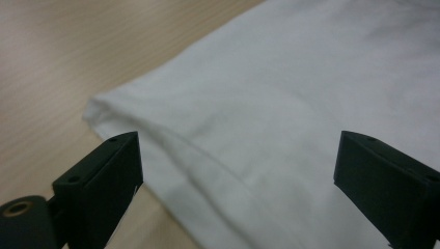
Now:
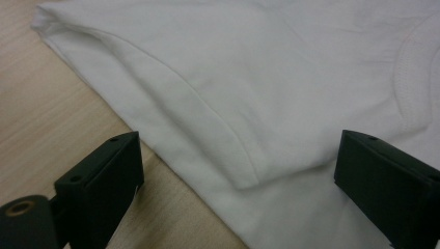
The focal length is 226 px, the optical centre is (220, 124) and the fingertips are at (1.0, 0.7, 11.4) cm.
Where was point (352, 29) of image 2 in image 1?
[390, 113]
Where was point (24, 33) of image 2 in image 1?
[77, 123]
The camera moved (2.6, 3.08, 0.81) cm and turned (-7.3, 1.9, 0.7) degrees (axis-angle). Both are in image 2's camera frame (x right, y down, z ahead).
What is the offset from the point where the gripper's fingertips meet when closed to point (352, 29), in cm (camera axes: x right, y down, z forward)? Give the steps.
In image 1: (390, 113)
Lens distortion: small
Corrected for the turn = (390, 113) rotated by (7.3, -1.9, -0.7) degrees = (381, 82)
Disparity in y = 82 - 29 = 53 px
Pixels from centre = 82 - 124 = -42 px
Depth = (focal length * move down - pixels from centre * move ahead) / disparity = (226 * 3.08 - (-42) * 0.81) / 53 = (696.08 - (-34.02)) / 53 = 730.1 / 53 = 13.8 cm
Right of the camera: about 8.2 cm
Down from the camera: about -5.9 cm
Offset = (right, down, depth) - fingertips = (8.2, -5.9, 13.8) - (1.0, 0.7, 11.4) = (7.2, -6.6, 2.4) cm
Between the fingers? no
